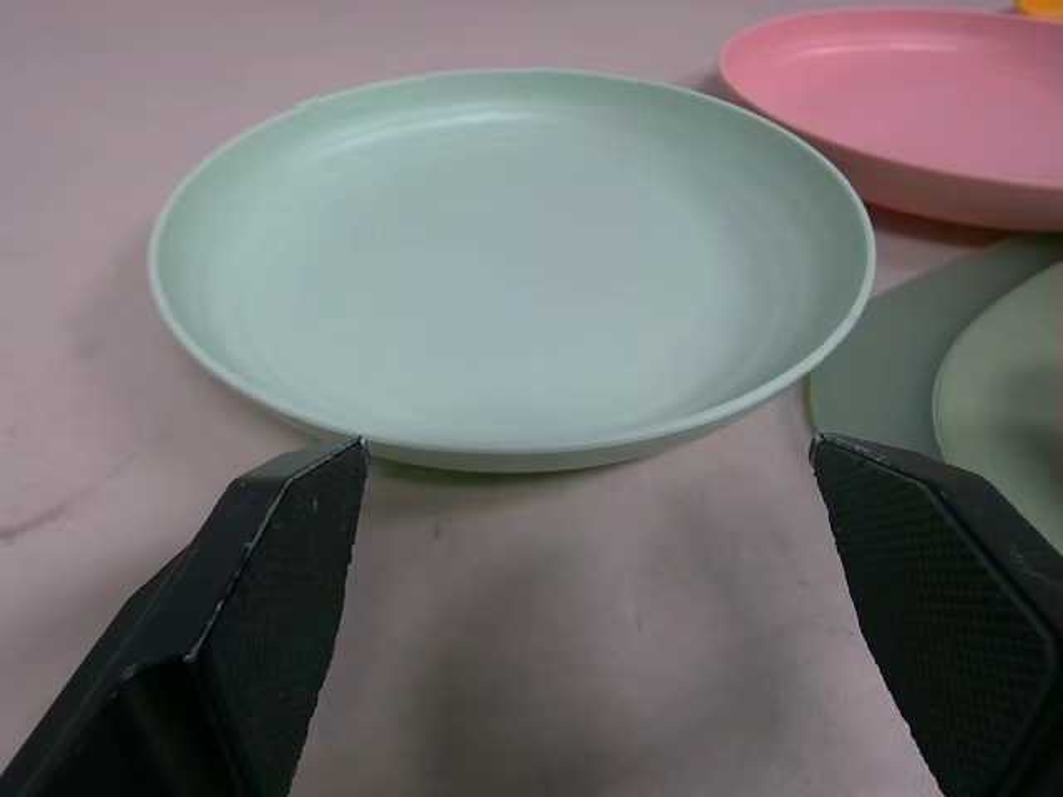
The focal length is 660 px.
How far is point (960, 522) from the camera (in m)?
0.070
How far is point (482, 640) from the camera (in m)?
0.121
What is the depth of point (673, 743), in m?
0.109
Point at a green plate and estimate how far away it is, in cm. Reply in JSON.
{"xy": [497, 249], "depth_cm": 20.4}
